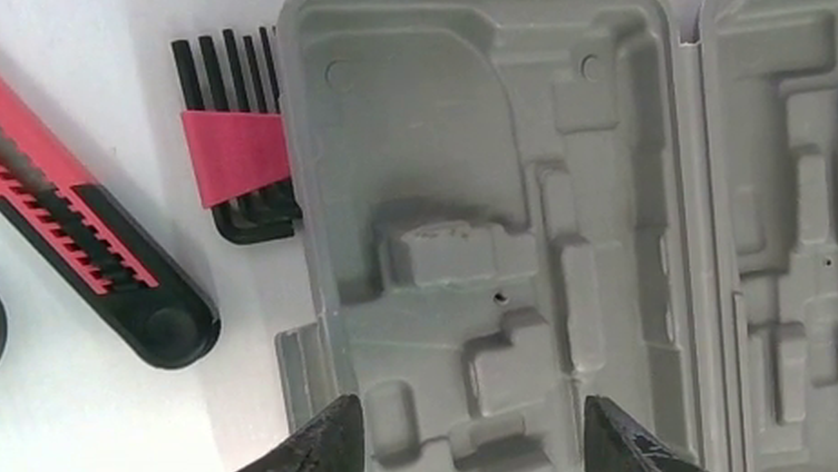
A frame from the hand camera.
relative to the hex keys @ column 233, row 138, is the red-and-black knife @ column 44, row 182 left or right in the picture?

Left

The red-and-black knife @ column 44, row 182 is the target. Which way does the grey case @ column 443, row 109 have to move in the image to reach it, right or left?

Left

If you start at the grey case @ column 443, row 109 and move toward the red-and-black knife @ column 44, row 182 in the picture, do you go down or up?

Down

